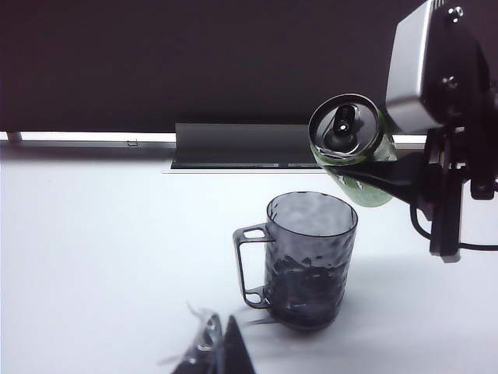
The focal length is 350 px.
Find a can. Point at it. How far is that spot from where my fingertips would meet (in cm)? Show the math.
Where the fingertips would meet: at (221, 329), depth: about 9.5 cm
Can: at (348, 128), depth: about 26.2 cm
Forward = object depth - fingertip depth = 26.2 - 9.5 = 16.7 cm
Right of the fingertips: about 7.8 cm
Down from the fingertips: about -8.2 cm
Straight-line distance = sqrt(forward^2 + right^2 + down^2) = sqrt(16.7^2 + 7.8^2 + (-8.2)^2) = 20.2 cm
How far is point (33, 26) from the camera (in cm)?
59.4
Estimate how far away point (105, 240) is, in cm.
41.4
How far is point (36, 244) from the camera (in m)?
0.402
